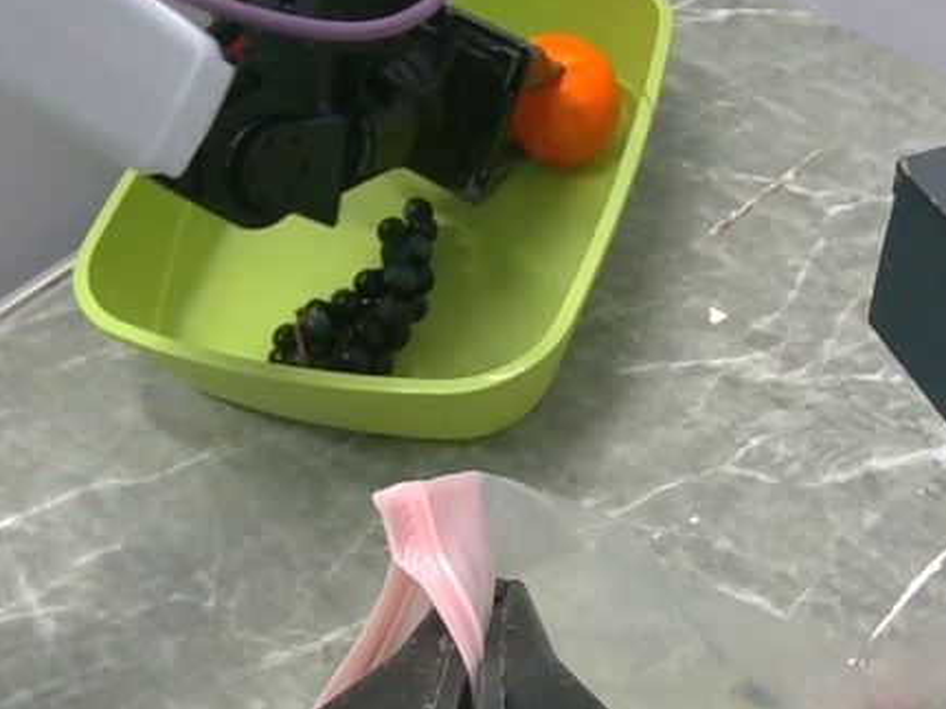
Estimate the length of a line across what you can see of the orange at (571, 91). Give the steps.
True size ≈ 7.4 cm
Edges: (556, 165), (582, 41)
Apparent size = √((582 - 556)² + (165 - 41)²) = 127 px
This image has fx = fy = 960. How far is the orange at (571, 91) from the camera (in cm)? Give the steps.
Depth = focal length × true size / apparent size = 960 × 7.4 / 127 = 55.9 cm
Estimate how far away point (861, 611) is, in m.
0.451
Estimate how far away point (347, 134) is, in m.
0.420
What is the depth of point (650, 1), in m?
0.580
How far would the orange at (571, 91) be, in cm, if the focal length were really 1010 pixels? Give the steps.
Depth = focal length × true size / apparent size = 1010 × 7.4 / 127 = 58.9 cm
